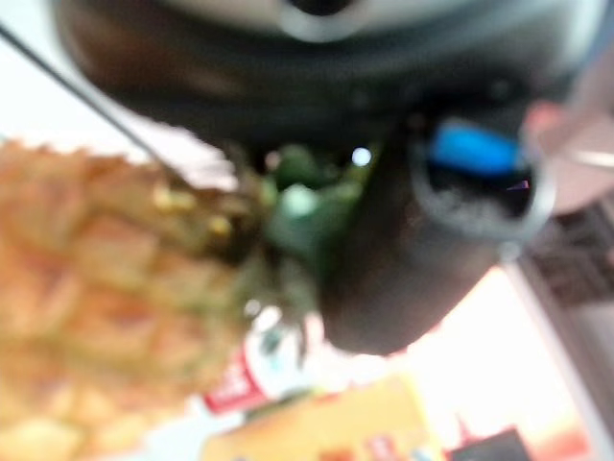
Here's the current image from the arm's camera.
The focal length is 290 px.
When you look at this photo, can you tell me which of the two, the surface at <426, 56> or the surface at <286, 177>, is positioned farther away from the camera that took it? Reply in plain English.
The surface at <286, 177>.
